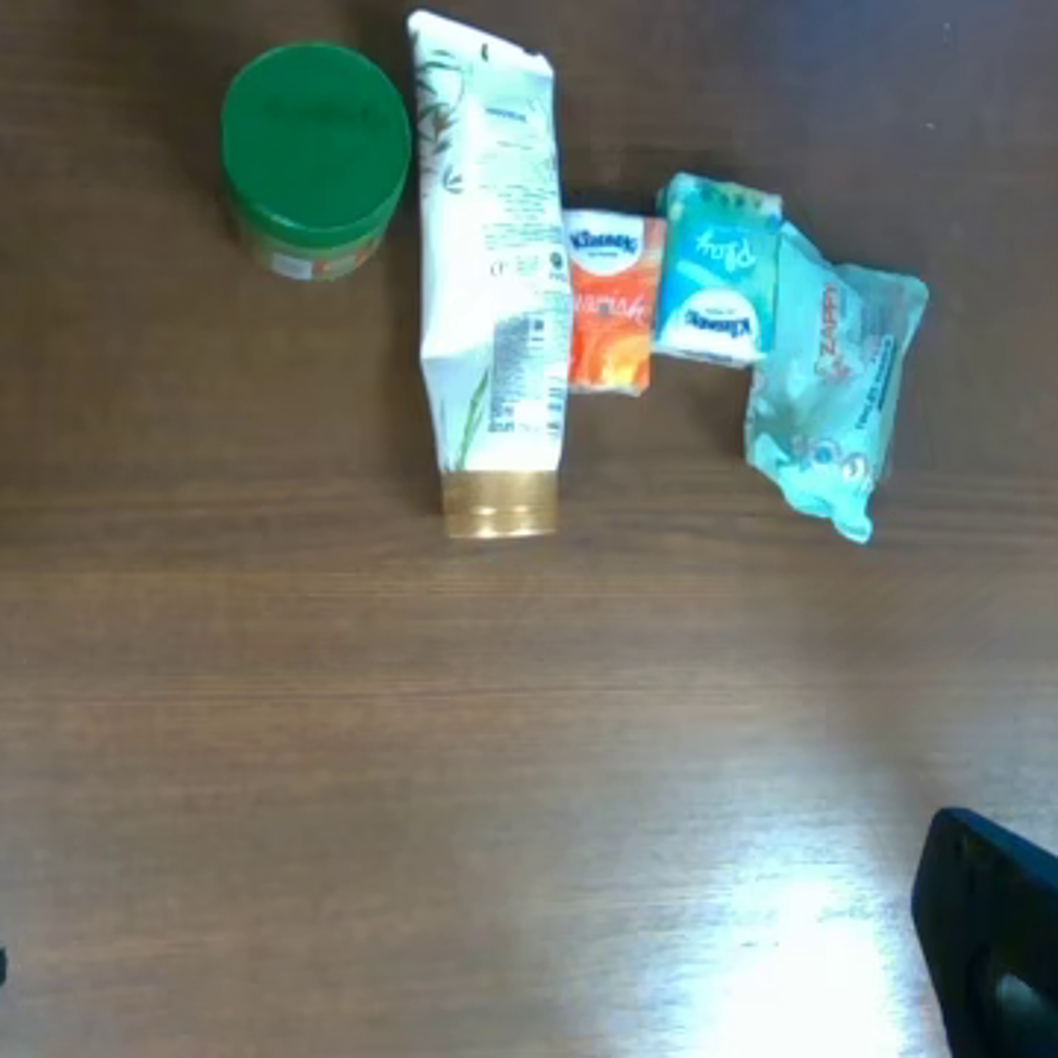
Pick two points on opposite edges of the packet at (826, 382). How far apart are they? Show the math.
Real size ≈ 11.1 cm
Opposite edges: (796, 509), (854, 269)
Size in pixels = √((854 - 796)² + (509 - 269)²) = 247 px
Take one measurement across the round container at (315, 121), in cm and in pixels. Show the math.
Real size ≈ 6.3 cm
Opposite edges: (224, 161), (409, 161)
Size in pixels = 409 - 224 = 185 px
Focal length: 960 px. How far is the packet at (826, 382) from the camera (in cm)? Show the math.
Distance = focal length × real size / size in pixels = 960 × 11.1 / 247 = 43.1 cm
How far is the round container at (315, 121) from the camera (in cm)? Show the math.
Distance = focal length × real size / size in pixels = 960 × 6.3 / 185 = 32.7 cm
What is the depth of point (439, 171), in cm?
38.3
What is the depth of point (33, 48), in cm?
39.2
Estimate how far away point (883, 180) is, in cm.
45.4
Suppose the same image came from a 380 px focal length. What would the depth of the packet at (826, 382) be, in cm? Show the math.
Distance = focal length × real size / size in pixels = 380 × 11.1 / 247 = 17.1 cm
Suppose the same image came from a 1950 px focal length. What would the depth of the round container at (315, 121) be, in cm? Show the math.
Distance = focal length × real size / size in pixels = 1950 × 6.3 / 185 = 66.4 cm
